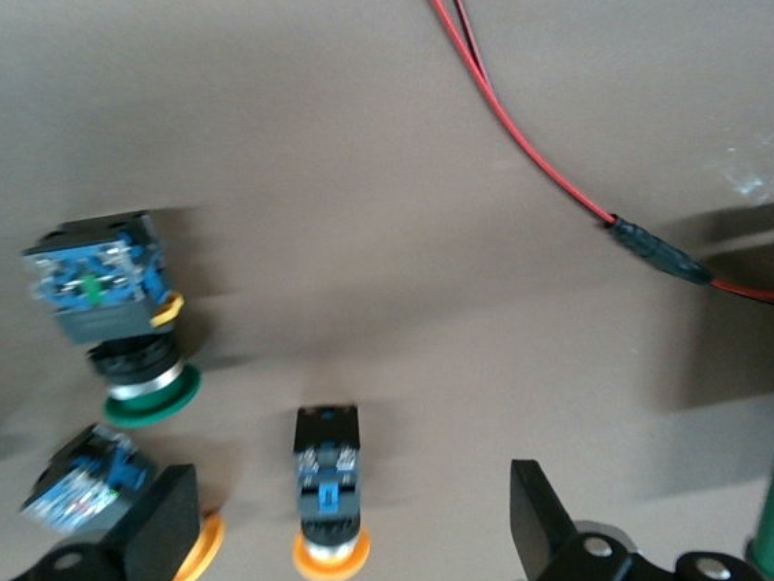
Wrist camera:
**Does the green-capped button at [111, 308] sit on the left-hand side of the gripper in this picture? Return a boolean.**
True

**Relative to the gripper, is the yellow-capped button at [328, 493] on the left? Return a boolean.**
True

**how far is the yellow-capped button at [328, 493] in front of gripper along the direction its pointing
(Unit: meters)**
0.070 metres forward.

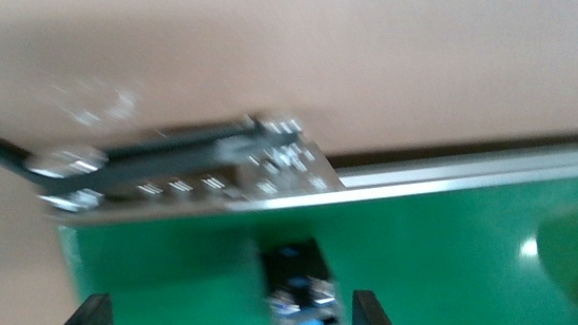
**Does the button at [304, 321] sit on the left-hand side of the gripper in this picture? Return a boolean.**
False

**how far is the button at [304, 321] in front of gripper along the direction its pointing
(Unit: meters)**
0.010 metres forward.

